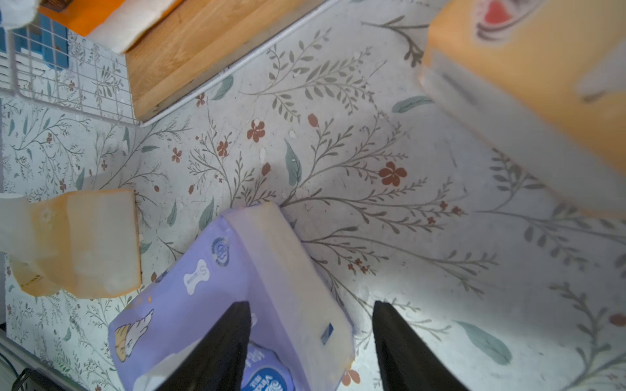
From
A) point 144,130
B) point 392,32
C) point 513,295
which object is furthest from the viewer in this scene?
point 144,130

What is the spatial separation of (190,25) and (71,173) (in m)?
0.274

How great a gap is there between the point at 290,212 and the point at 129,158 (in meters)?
0.207

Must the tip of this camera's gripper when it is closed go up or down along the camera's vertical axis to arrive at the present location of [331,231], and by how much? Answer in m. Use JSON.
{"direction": "up", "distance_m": 0.025}

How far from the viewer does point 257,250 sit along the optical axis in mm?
118

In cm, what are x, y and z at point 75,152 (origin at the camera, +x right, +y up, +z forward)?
(-31.4, 4.8, 29.1)

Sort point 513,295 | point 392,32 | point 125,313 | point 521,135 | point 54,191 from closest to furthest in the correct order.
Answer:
point 521,135, point 513,295, point 392,32, point 125,313, point 54,191

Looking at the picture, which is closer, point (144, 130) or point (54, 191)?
point (144, 130)

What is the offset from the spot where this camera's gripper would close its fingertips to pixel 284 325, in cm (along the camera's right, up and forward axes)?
(-1.3, -0.8, 0.9)

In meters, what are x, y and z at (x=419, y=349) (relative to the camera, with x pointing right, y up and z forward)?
(0.034, -0.046, 0.068)

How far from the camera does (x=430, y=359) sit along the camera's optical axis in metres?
0.064

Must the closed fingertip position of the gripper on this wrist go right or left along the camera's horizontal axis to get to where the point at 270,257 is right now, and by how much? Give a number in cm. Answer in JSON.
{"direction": "left", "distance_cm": 2.3}

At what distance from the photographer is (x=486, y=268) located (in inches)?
4.56

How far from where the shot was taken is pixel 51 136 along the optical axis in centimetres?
31.9

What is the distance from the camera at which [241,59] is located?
0.575ft

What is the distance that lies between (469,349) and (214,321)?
140mm

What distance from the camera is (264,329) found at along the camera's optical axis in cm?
10.3

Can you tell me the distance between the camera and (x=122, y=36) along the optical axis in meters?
0.197

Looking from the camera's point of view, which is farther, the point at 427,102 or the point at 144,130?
the point at 144,130

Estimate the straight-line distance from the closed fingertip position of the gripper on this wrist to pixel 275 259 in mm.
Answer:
39

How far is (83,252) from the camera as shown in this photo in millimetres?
198

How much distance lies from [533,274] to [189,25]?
28.2cm

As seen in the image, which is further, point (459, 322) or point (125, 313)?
point (125, 313)

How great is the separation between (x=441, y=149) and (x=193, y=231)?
0.679 ft

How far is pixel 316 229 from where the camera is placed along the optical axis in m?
0.155

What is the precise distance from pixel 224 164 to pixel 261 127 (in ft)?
0.152

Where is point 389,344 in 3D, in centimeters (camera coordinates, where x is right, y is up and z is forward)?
(3.0, -5.3, 8.2)
